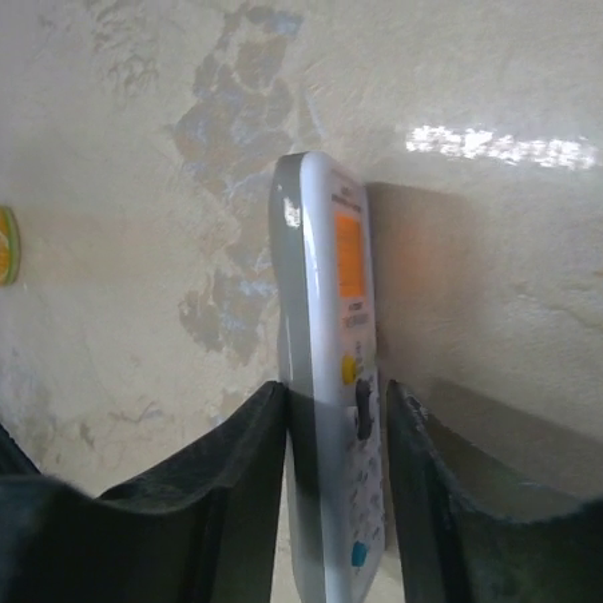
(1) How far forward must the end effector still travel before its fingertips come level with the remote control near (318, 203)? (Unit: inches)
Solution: Approximately 1.0 inches
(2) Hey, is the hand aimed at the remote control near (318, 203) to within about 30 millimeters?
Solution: No
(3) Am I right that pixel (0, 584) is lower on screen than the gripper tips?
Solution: Yes
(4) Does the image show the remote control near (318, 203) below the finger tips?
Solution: No
